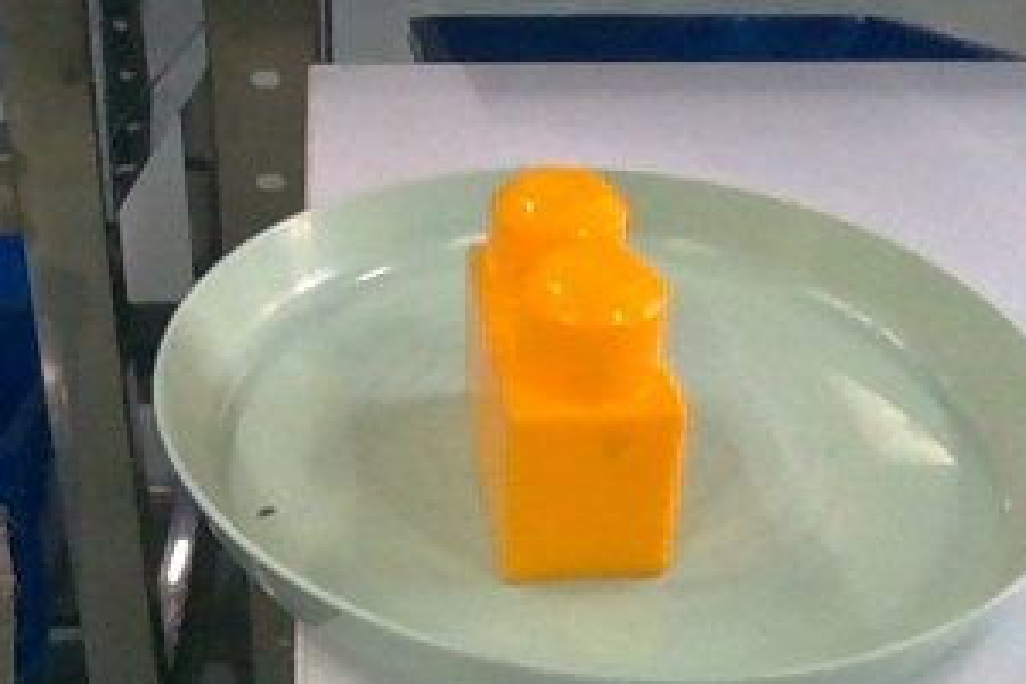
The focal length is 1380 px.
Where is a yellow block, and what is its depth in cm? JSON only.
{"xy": [572, 391], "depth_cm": 25.3}
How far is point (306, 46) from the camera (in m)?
0.614
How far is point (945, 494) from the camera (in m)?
0.292
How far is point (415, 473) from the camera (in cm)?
29.3
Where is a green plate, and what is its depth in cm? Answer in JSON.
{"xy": [884, 439], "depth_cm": 31.1}
